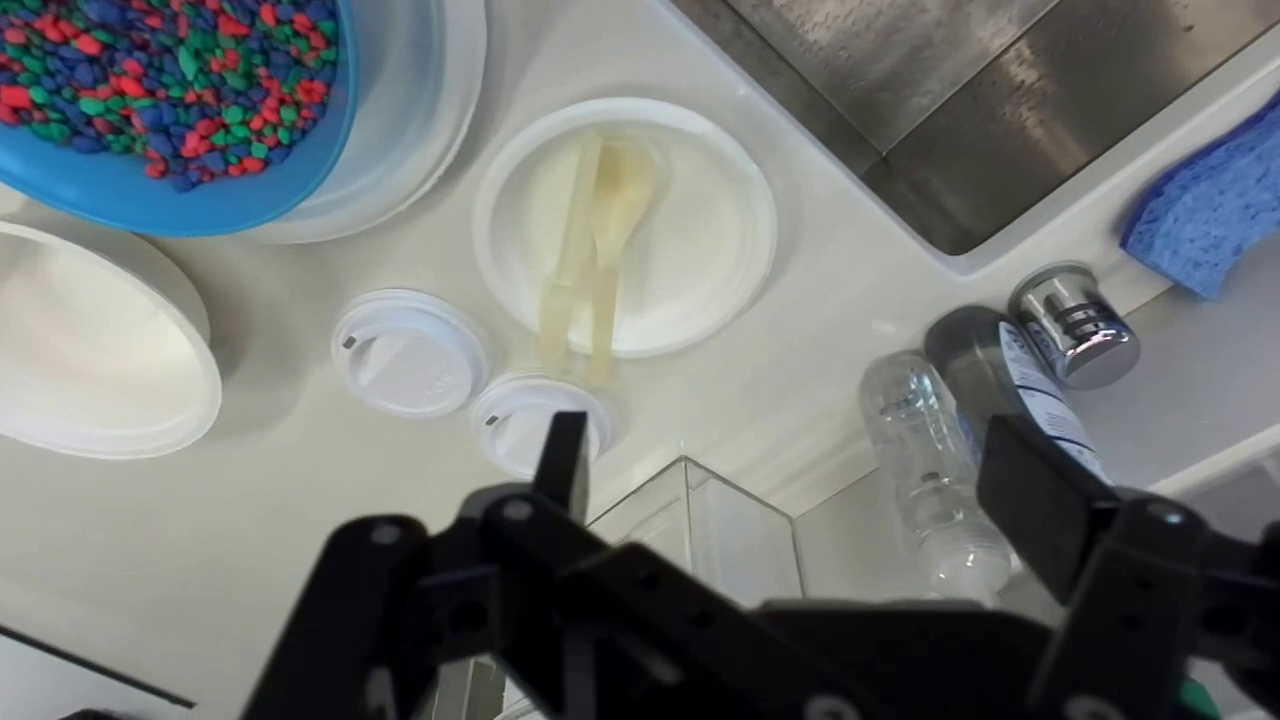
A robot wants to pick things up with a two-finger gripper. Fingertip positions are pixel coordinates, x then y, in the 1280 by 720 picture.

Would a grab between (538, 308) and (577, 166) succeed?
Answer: No

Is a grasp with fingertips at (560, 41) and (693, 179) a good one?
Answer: No

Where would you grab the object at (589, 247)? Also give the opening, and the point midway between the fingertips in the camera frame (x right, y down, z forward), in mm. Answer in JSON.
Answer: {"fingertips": [[467, 237], [642, 243]], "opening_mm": 90, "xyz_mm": [-46, -63, 378]}

